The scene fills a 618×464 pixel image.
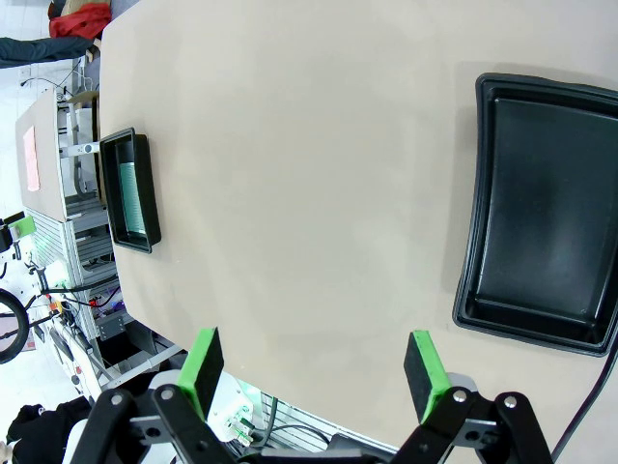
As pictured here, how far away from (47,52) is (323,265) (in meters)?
2.843

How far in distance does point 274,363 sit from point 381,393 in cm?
15.1

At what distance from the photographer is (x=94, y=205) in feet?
5.695

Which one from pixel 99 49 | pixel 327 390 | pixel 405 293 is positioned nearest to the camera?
pixel 405 293

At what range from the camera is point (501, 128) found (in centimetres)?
22.2

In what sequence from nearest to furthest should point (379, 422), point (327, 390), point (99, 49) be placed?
1. point (379, 422)
2. point (327, 390)
3. point (99, 49)

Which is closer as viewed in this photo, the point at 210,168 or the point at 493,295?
the point at 493,295

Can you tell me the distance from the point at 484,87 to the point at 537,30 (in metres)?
0.078

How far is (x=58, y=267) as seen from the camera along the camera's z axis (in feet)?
4.319

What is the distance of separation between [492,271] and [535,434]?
0.671 feet

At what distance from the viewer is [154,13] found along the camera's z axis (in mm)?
401

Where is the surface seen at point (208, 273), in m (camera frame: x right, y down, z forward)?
(-0.138, 0.044, 0.459)

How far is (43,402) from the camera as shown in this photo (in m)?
1.957

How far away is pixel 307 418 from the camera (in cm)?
63.4

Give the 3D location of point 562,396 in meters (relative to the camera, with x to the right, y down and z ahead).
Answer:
(0.236, 0.144, 0.235)

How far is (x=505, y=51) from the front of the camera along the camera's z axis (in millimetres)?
203

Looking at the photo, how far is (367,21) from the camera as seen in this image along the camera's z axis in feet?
0.839

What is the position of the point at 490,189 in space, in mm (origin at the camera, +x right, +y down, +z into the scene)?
(138, -39, 236)

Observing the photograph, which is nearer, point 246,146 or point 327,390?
point 246,146

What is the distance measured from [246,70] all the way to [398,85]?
17.1 cm

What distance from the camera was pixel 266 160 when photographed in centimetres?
35.5

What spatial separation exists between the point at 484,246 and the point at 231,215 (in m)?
0.280

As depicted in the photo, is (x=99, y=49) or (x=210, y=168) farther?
(x=99, y=49)
